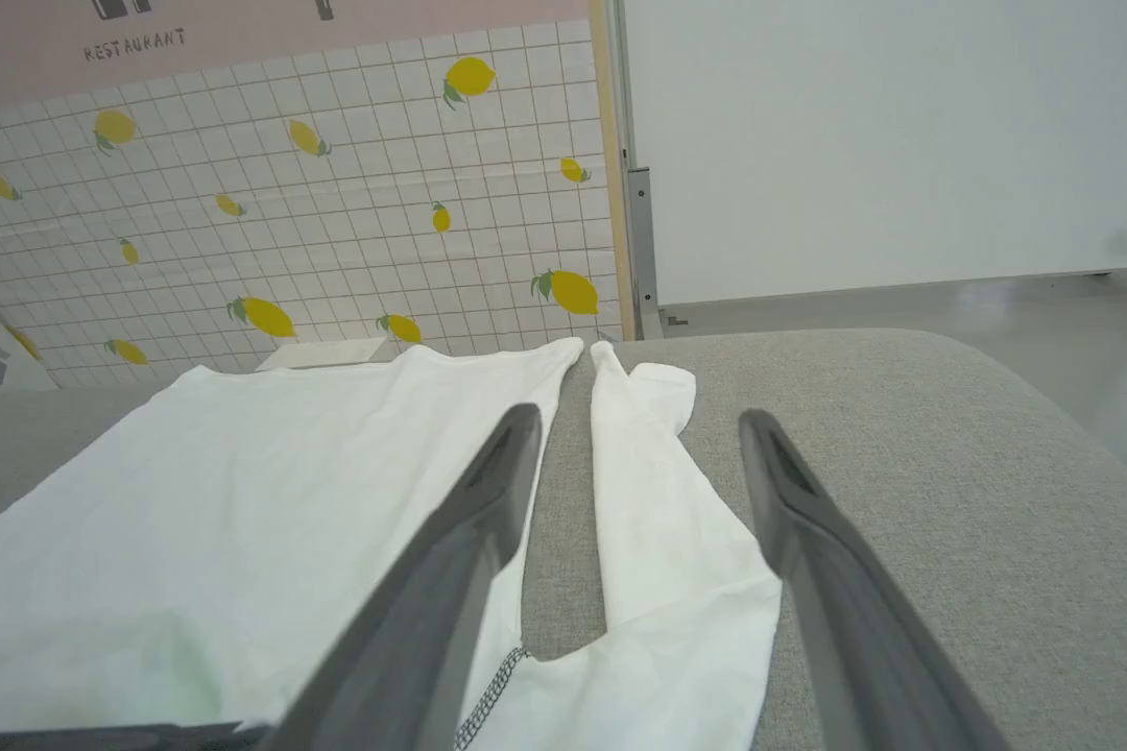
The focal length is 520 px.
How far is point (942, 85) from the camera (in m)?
0.909
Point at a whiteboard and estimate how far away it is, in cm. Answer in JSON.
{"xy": [906, 142], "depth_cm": 96.3}
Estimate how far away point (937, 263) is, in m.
1.096
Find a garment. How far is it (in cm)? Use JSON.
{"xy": [660, 689], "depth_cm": 20.1}
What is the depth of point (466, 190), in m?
0.856
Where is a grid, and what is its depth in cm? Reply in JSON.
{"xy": [335, 251], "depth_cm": 91.6}
